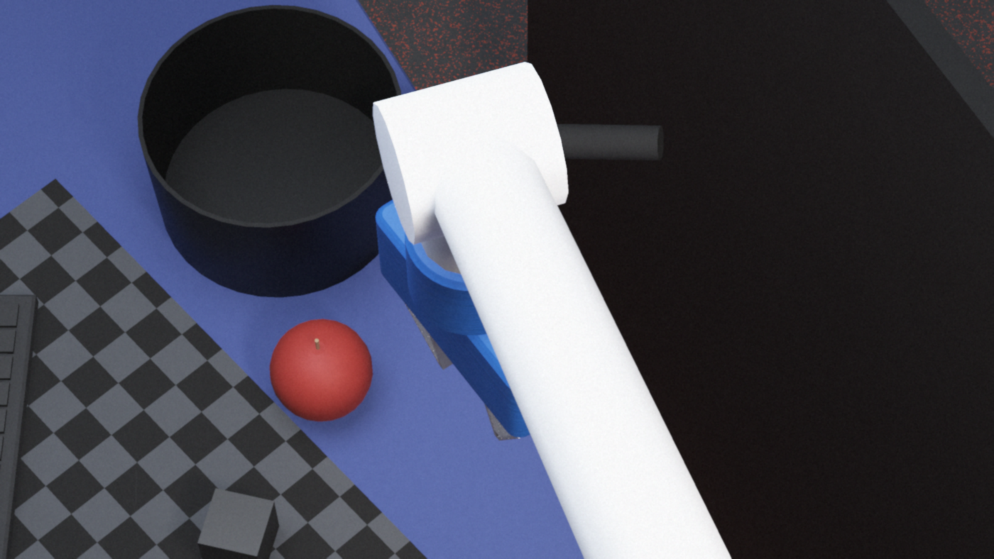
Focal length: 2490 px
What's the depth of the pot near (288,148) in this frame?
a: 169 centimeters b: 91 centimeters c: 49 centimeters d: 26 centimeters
a
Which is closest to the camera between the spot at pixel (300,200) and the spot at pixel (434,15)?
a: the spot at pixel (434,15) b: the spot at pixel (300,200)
b
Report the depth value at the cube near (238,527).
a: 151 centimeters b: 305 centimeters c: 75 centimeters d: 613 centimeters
a
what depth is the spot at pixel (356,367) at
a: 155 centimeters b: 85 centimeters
a
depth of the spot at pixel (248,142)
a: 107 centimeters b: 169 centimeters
b
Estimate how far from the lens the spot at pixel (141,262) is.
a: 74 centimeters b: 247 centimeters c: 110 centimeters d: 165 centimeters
d
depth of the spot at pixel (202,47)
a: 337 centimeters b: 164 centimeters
b
